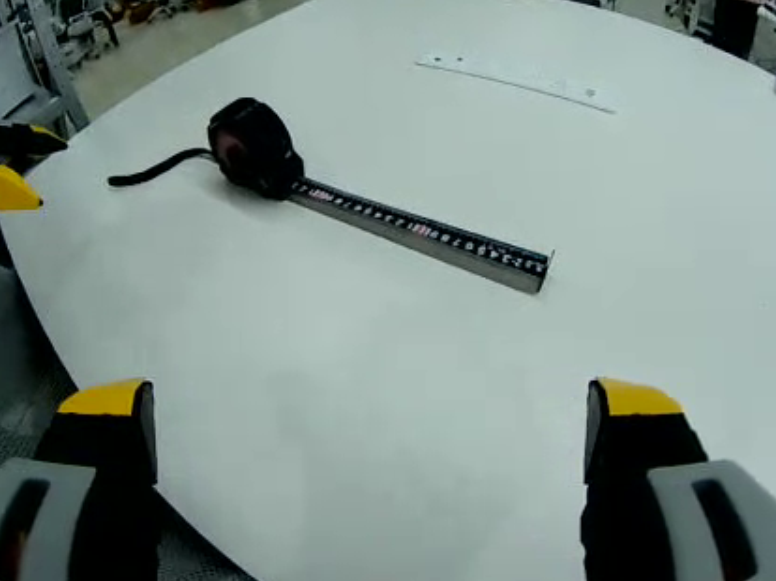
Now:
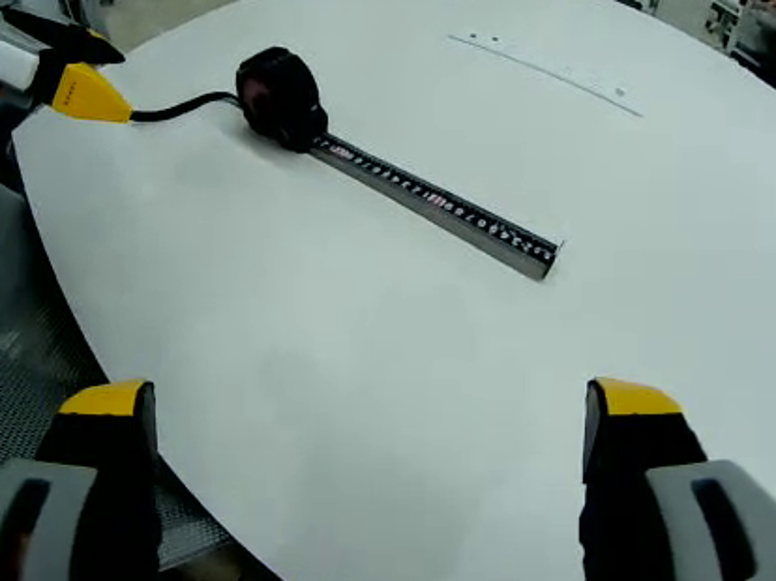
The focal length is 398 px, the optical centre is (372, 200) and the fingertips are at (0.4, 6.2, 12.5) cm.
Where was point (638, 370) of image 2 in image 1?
[638, 370]
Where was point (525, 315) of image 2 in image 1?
[521, 328]
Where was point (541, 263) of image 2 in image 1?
[534, 277]
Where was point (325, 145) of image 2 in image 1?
[303, 189]
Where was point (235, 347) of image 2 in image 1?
[232, 391]
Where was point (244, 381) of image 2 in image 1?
[245, 422]
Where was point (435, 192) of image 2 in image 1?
[419, 222]
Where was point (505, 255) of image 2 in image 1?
[495, 274]
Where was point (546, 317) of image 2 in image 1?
[542, 328]
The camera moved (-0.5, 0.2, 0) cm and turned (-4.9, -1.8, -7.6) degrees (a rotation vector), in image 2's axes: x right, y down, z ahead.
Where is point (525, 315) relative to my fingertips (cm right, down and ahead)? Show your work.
Match in image 1: (521, 328)
Lens distortion: too large to triangulate
Estimated depth ≈ 25.3 cm
Right of the camera ≈ 10.6 cm
Down from the camera ≈ 8.0 cm
Offset = (right, down, depth) − fingertips = (10.6, 8.0, 25.3) − (0.4, 6.2, 12.5) = (10.2, 1.8, 12.8) cm
If I closed now, would that point be between the fingertips? no
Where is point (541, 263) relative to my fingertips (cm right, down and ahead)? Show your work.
Match in image 1: (534, 277)
Lens distortion: small
Corrected for the turn = (534, 277) rotated by (4.9, 1.8, 7.6) degrees = (537, 264)
Disparity in x = 537 − 541 = -4 px, too small to triangulate
Estimated depth ≈ 26.4 cm
Right of the camera ≈ 12.1 cm
Down from the camera ≈ 4.5 cm
Offset = (right, down, depth) − fingertips = (12.1, 4.5, 26.4) − (0.4, 6.2, 12.5) = (11.7, -1.7, 13.9) cm
If I closed now, would that point be between the fingertips? no
